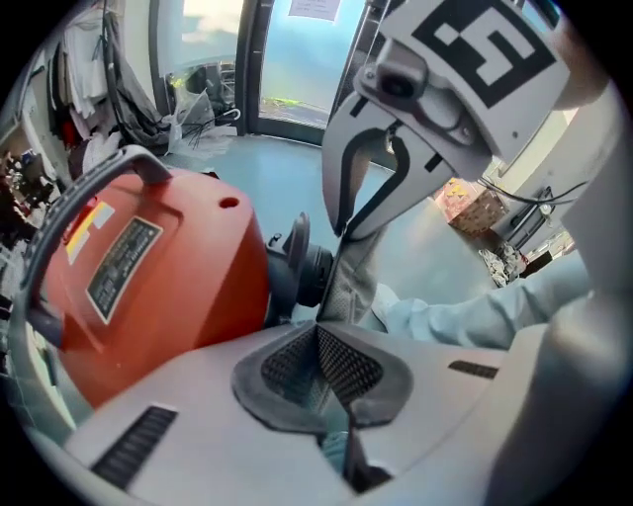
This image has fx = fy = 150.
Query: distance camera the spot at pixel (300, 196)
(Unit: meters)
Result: 0.750 meters
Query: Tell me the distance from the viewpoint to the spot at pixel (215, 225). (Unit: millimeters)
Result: 69 millimeters
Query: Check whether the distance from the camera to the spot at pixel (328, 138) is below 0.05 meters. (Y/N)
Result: N
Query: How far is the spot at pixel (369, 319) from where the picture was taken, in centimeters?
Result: 45.2 centimeters
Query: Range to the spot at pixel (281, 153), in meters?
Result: 0.917 meters
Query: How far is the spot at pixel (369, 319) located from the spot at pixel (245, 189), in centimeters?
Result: 80.4 centimeters
